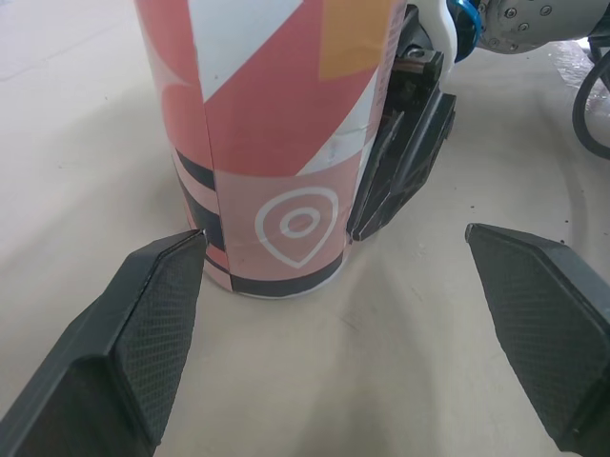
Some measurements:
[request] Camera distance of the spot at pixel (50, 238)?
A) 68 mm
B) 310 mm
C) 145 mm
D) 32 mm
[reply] C
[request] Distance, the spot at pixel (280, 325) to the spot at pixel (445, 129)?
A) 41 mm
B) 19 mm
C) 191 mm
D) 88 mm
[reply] D
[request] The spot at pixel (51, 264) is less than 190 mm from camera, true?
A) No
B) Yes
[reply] B
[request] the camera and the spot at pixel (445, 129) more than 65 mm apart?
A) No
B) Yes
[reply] B
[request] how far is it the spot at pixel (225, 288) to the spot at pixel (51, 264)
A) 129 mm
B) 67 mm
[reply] B
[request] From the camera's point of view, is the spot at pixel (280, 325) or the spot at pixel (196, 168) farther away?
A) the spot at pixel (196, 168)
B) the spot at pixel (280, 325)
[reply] B
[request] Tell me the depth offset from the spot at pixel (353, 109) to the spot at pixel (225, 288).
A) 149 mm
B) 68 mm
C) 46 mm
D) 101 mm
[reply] C
